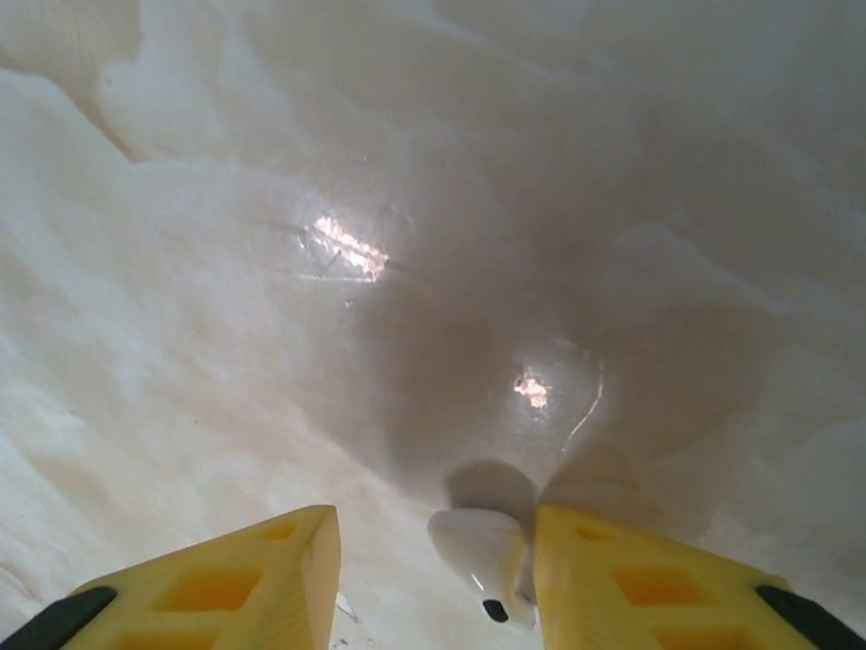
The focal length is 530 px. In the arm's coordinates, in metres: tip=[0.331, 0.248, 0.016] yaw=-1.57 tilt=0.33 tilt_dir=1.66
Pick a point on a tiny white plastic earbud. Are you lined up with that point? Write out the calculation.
Tiny white plastic earbud: pixel (479, 542)
Going straight down, the gripper lands at: (437, 531)
Error right in the picture ≈ 0.008 m
Error up in the picture ≈ 0.001 m
Picture right, in the arm's axes = (cos(yaw), sin(yaw)) = (cos(-1.57), sin(-1.57)) = (0.001, -1.000)
Picture up, in the arm's axes = (-sin(yaw), cos(yaw)) = (1.000, 0.001)
Move = error right × picture right + error up × picture up = 0.008 × (0.001, -1.000) + 0.001 × (1.000, 0.001) = (0.001, -0.008) m
Target = tip + move = (0.331, 0.248) + (0.001, -0.008) = (0.332, 0.240) m
Length of the move = √(0.001² + (-0.008)²) = 0.008 m
Lined up (within 0.02 m)? 0.008 < 0.02, so yes
